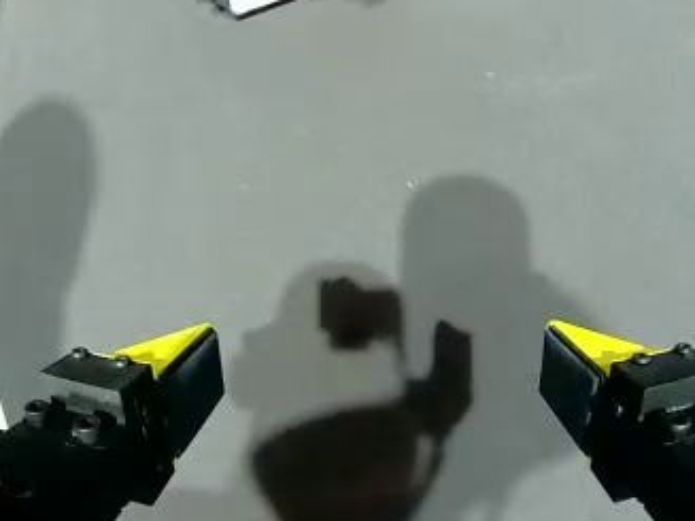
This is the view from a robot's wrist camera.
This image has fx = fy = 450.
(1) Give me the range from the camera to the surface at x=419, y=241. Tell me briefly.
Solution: Its depth is about 25.3 centimetres.
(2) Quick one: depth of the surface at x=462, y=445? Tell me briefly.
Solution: 24.7 centimetres or so.
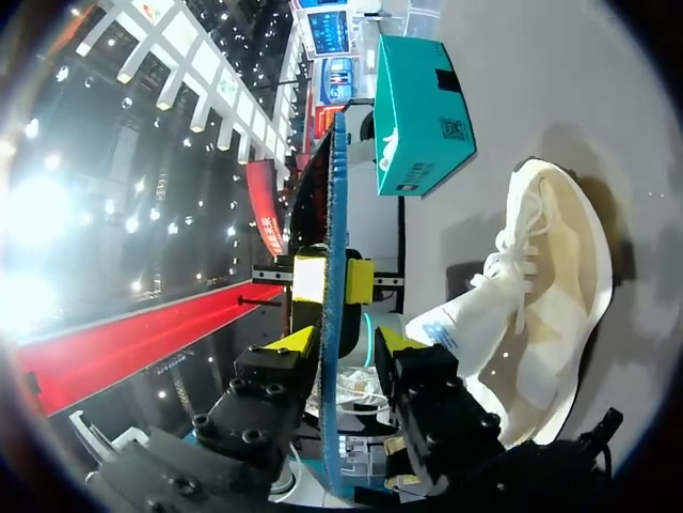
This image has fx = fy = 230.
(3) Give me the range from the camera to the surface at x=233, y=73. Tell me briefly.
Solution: Its depth is about 500.8 centimetres.
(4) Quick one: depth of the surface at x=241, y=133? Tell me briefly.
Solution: 617.5 centimetres or so.
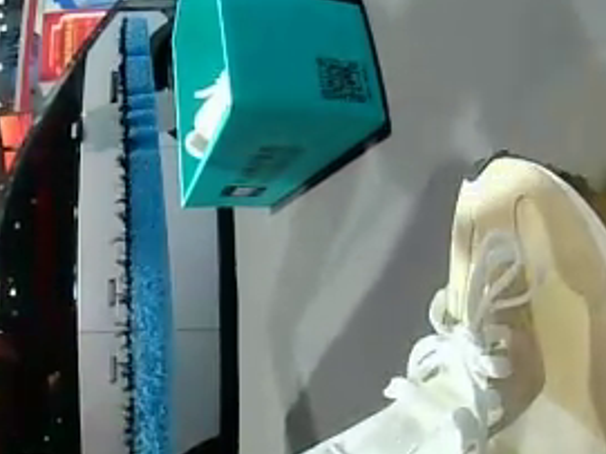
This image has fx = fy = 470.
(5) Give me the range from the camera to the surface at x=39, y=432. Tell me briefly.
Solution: Its depth is about 222.4 centimetres.
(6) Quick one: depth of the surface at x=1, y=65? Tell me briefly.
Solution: 644.3 centimetres or so.
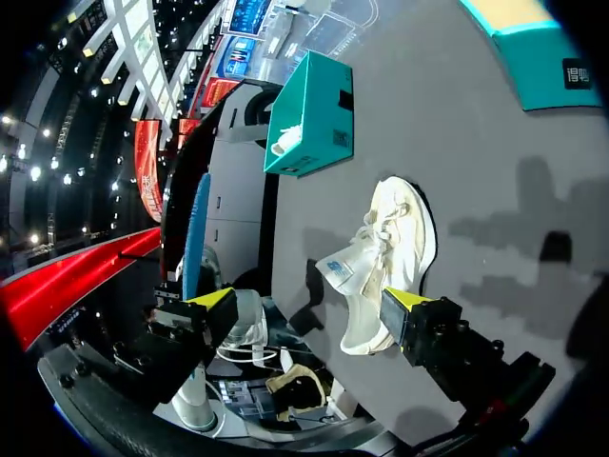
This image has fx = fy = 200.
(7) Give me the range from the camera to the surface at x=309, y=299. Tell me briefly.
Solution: Its depth is about 63.6 centimetres.
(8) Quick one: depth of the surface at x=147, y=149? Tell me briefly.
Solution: 431.5 centimetres or so.
